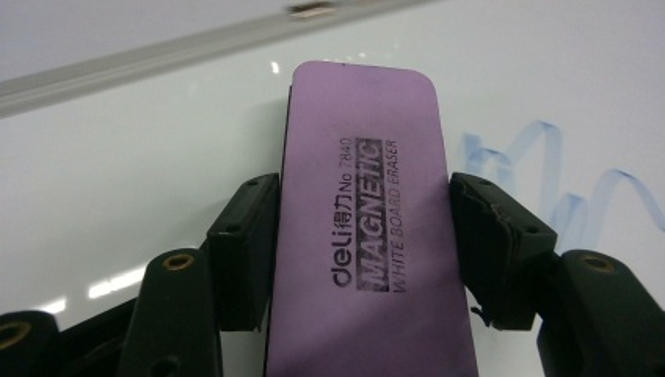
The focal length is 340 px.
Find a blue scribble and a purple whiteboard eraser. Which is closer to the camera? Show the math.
Blue scribble: at (573, 214), depth ≈ 13.6 cm
Purple whiteboard eraser: at (370, 311), depth ≈ 7.7 cm
Compare the depths: 7.7 < 13.6
Closer to the camera: purple whiteboard eraser
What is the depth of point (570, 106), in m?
0.163
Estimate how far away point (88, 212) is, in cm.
11.8
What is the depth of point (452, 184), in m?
0.090
